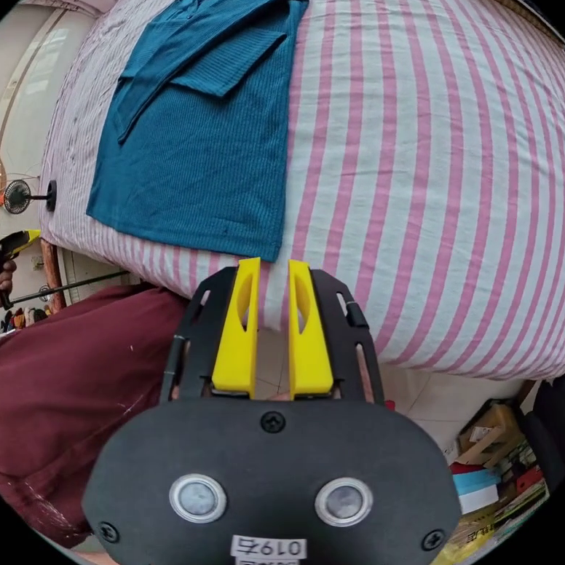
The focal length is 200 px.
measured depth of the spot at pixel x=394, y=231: 0.17 meters
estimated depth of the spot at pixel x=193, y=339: 0.07 meters
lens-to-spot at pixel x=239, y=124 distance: 0.20 meters
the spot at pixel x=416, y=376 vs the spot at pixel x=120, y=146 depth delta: 0.54 meters
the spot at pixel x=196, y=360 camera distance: 0.07 meters
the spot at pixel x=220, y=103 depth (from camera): 0.20 meters
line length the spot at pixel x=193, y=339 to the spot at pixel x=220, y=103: 0.29 meters
